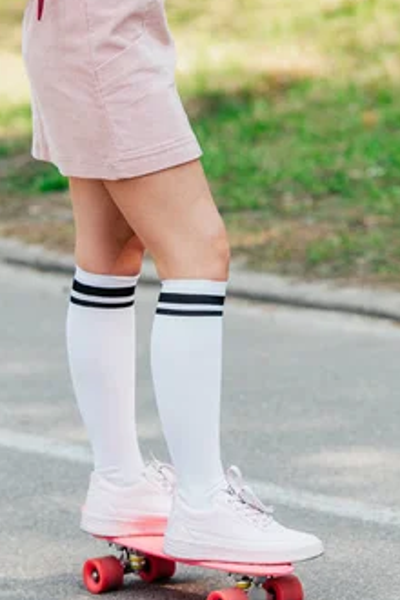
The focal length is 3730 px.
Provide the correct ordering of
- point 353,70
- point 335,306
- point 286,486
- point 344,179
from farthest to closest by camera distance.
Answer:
point 353,70, point 344,179, point 335,306, point 286,486

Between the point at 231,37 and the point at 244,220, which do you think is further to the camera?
the point at 231,37

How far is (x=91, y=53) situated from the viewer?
24.3 ft

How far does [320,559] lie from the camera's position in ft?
27.6

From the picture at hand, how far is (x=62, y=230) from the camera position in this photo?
1552cm

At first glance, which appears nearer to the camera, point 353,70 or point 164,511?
point 164,511

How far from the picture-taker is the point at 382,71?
18.9 m

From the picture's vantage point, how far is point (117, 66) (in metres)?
7.42

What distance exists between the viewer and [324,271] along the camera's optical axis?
45.6 ft

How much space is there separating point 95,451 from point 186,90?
1112cm

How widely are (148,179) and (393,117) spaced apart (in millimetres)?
9862

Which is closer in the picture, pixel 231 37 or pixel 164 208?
pixel 164 208

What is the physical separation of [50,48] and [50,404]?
367cm

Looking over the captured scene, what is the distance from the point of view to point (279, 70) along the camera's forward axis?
1959 cm

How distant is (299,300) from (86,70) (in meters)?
5.92

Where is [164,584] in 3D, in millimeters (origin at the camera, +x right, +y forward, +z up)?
(-78, 8224, -626)

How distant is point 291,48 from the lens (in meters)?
20.3

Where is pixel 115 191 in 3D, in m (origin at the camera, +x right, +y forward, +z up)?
(-0.17, 7.62, 0.22)

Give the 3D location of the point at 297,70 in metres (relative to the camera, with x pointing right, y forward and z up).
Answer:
(0.51, 19.52, 1.20)

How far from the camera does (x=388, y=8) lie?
2117 cm

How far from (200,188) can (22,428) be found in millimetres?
3121

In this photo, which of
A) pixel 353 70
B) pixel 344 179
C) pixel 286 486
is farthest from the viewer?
pixel 353 70

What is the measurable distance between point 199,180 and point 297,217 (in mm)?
7601
